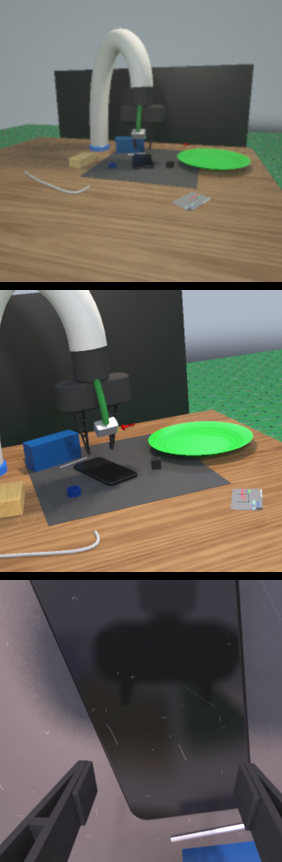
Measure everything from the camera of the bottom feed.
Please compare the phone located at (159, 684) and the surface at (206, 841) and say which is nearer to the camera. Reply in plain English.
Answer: Looking at the phone located at (159, 684) and the surface at (206, 841), the camera sits closer to the phone located at (159, 684).
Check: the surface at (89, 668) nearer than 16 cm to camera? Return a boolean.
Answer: true
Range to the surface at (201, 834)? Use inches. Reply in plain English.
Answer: In camera coordinates, the surface at (201, 834) has a depth of 6.0 in.
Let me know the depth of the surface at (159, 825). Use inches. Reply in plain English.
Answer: In this image, the depth of the surface at (159, 825) is roughly 6.1 in.
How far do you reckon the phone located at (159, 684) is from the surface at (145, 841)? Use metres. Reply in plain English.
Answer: The distance of the phone located at (159, 684) from the surface at (145, 841) is about 0.125 m.
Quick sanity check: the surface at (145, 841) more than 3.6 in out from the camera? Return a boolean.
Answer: true
